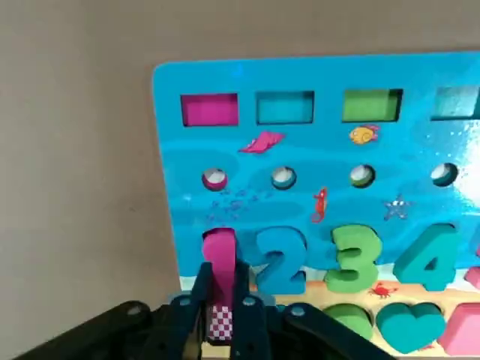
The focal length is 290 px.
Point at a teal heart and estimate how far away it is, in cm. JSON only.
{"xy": [409, 328], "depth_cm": 16.3}
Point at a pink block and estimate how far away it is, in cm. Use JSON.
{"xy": [219, 240], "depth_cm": 14.0}
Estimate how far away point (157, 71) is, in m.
0.12
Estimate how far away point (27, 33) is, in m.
0.12
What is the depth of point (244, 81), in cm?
12.2
